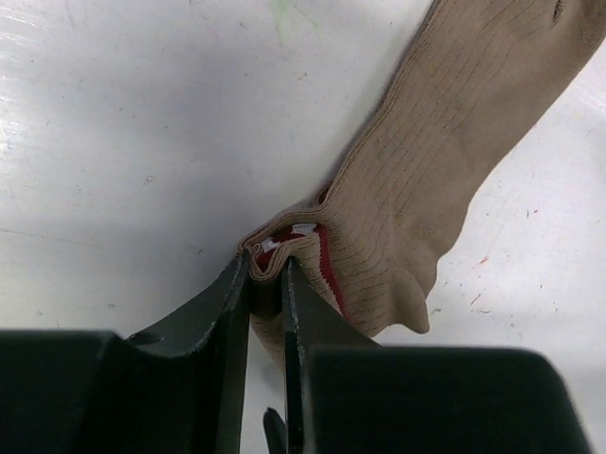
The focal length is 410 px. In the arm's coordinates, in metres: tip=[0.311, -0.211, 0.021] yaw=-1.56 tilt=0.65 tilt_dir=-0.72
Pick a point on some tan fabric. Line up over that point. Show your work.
Tan fabric: at (511, 29)
Going straight down, the gripper lands at: (268, 264)
Error right in the picture ~ 0.112 m
Error up in the picture ~ 0.079 m
Picture right, in the arm's axes = (cos(yaw), sin(yaw)) = (cos(-1.56), sin(-1.56)) = (0.011, -1.000)
Picture up, in the arm's axes = (-sin(yaw), cos(yaw)) = (1.000, 0.011)
Move = error right * picture right + error up * picture up = 0.112 * (0.011, -1.000) + 0.079 * (1.000, 0.011) = (0.080, -0.111) m
Target = tip + move = (0.311, -0.211) + (0.080, -0.111) = (0.391, -0.322) m
Length of the move = sqrt(0.080**2 + (-0.111)**2) = 0.137 m
Lined up before the move (within 0.02 m)? 0.137 >= 0.02, so no
